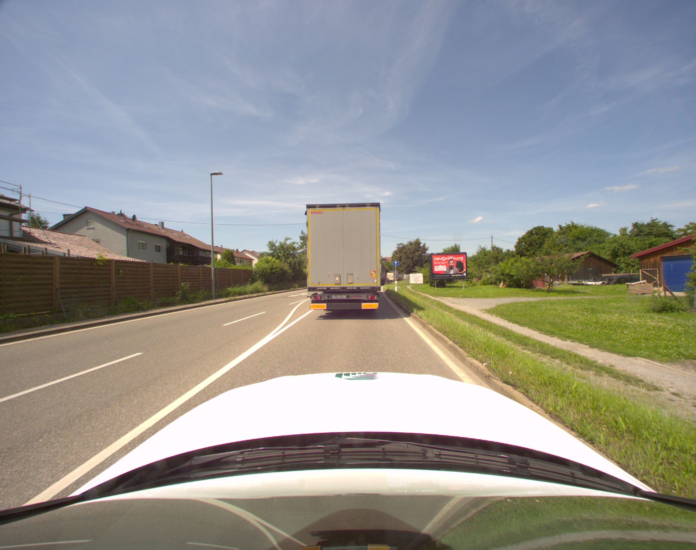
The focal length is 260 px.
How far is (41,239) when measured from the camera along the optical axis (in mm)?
21655

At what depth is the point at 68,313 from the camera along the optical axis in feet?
28.0

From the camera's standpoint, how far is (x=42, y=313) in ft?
26.3

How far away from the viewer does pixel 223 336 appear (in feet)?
22.0

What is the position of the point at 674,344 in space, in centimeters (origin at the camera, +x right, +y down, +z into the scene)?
(773, 168, 626)

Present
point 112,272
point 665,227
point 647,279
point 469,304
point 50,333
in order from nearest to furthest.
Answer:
point 50,333 → point 112,272 → point 469,304 → point 647,279 → point 665,227

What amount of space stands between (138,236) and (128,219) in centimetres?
627

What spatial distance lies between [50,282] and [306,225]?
827 centimetres

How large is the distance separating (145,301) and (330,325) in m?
9.51

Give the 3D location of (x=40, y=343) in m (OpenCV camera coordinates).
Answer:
(-7.47, 1.65, 6.23)

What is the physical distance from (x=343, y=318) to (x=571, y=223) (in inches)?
2486

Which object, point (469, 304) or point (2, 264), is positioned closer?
point (2, 264)

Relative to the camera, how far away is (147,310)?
11162mm

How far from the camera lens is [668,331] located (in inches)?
291

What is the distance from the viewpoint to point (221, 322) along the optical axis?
8767 millimetres

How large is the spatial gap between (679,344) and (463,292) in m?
18.3

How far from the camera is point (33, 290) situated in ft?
25.8

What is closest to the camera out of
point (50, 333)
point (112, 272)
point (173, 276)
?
point (50, 333)

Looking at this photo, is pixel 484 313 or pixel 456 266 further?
pixel 456 266

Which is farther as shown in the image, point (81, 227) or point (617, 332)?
point (81, 227)

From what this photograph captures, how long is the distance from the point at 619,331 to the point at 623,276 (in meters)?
38.9

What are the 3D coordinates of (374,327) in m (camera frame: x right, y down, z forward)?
(0.70, 1.67, 8.20)

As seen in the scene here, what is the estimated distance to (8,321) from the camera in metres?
7.07
